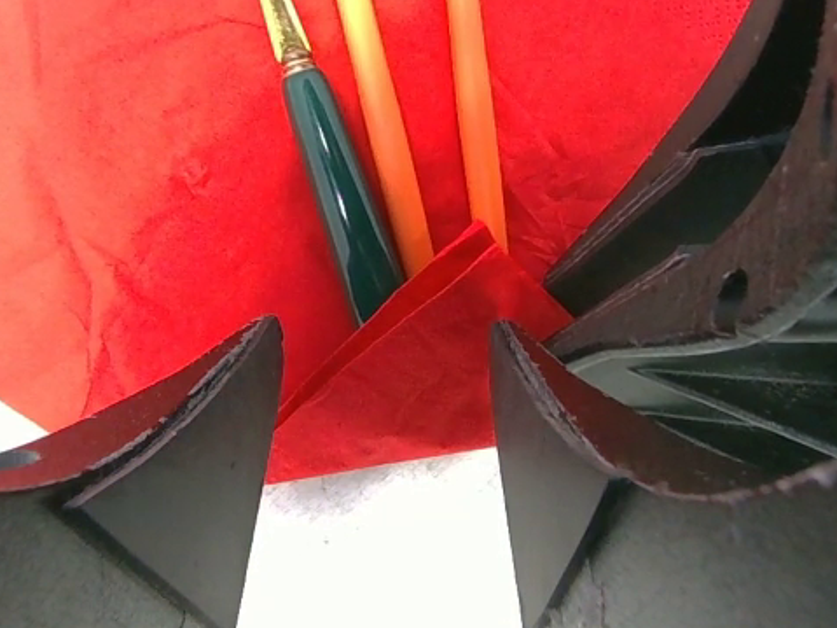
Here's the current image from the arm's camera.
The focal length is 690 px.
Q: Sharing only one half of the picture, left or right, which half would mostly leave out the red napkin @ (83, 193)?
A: Right
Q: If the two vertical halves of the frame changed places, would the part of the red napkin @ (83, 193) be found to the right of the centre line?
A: Yes
